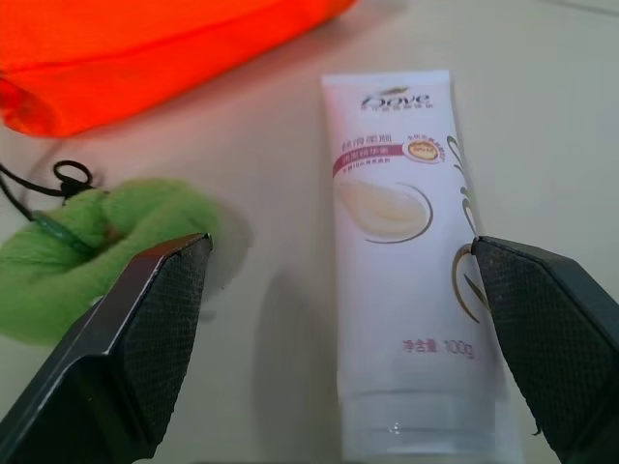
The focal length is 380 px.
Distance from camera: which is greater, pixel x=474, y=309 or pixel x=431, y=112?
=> pixel x=431, y=112
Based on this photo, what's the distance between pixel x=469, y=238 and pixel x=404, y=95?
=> around 77 mm
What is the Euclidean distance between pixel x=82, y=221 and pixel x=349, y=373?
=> around 106 mm
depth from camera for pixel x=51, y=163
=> around 178 mm
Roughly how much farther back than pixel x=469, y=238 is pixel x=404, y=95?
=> around 47 mm
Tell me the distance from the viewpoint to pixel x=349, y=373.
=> around 98 mm
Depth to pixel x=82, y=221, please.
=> around 135 mm
